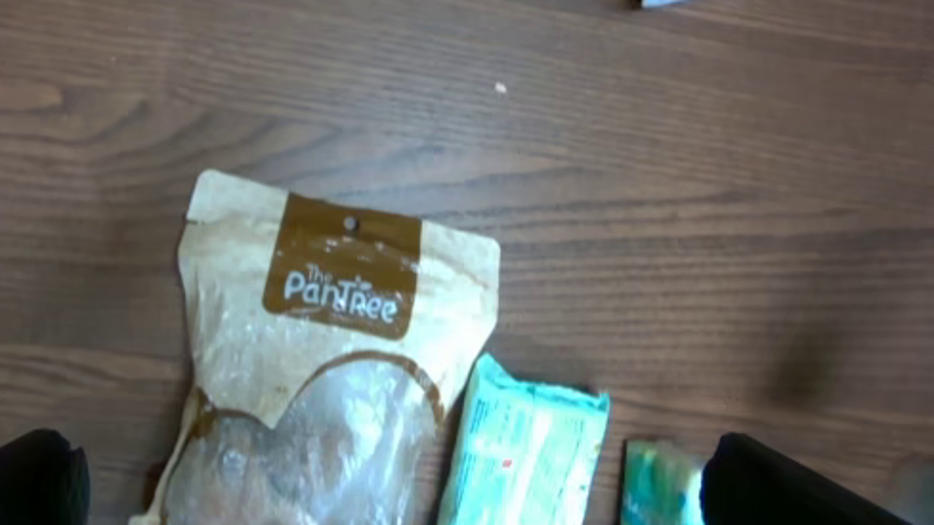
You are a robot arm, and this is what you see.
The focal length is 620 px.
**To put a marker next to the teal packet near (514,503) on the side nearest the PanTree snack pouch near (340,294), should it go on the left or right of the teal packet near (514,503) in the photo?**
left

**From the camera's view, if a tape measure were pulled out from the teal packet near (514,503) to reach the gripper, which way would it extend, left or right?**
left

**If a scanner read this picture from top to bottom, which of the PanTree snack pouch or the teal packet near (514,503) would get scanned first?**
the PanTree snack pouch

